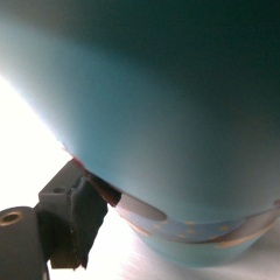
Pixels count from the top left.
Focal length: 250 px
Which of the two, the point at (x=8, y=96) or the point at (x=40, y=150), is further from the camera?
[1] the point at (x=40, y=150)
[2] the point at (x=8, y=96)
[2] the point at (x=8, y=96)

For the log: distance between the point at (x=40, y=150) and the point at (x=246, y=267)?
[1] 0.135 m
[2] 0.078 m
[1] 0.135 m

distance camera the point at (x=246, y=267)
[1] 0.110 m
[2] 0.185 m
[1] 0.110 m

